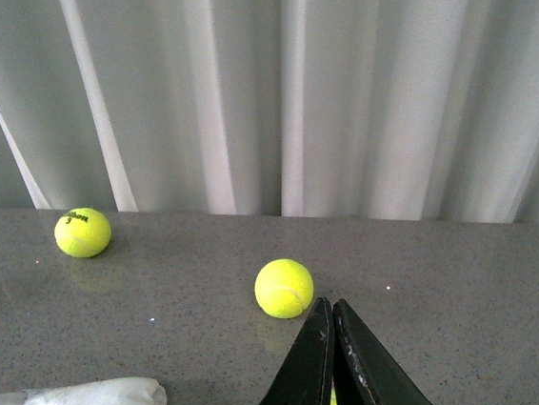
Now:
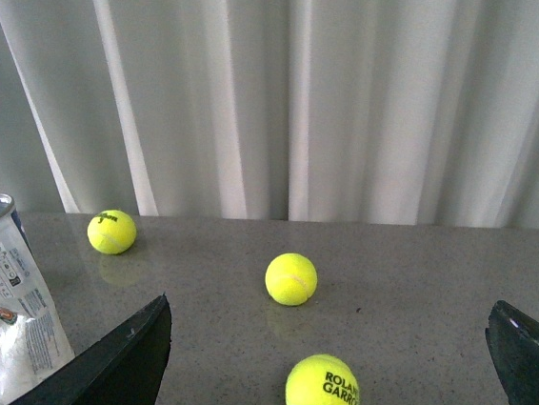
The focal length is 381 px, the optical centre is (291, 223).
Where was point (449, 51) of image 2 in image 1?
[463, 26]
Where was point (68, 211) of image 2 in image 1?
[36, 205]
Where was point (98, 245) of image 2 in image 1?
[67, 248]
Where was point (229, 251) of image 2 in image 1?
[215, 252]
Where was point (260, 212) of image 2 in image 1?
[250, 206]
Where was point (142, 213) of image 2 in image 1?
[119, 208]
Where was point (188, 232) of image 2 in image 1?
[170, 231]
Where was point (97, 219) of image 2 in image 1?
[65, 219]
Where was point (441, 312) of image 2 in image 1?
[452, 323]
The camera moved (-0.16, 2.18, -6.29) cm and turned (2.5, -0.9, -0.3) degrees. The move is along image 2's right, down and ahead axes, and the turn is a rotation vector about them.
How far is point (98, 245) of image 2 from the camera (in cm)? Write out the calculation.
Same point in image 1: (67, 248)
Lens distortion: small
Without the rotation = (67, 248) rotated by (-2.5, 0.9, 0.3) degrees = (74, 263)
Disparity in x = 74 - 98 = -24 px
Pixels from centre = 74 - 291 = -217 px
Depth = (focal length * move right - pixels from centre * move ahead) / disparity = (381 * (-0.16) - (-217) * (-6.29)) / (-24) = (-60.96 - 1364.93) / (-24) = -1425.89 / (-24) = 59.4 cm
